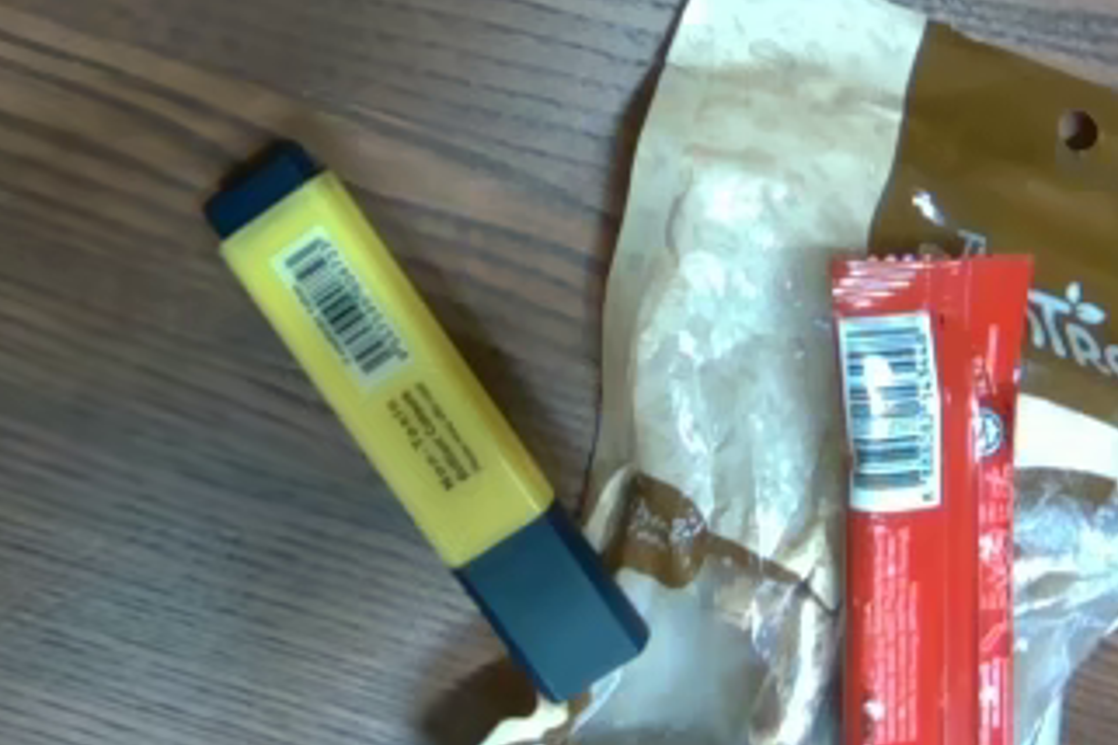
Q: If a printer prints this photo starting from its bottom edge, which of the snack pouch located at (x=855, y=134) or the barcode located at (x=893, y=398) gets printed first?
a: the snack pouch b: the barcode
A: b
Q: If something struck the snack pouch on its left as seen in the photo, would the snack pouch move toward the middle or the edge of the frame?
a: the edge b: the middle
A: a
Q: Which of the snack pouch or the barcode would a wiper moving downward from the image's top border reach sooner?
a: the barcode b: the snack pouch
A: b
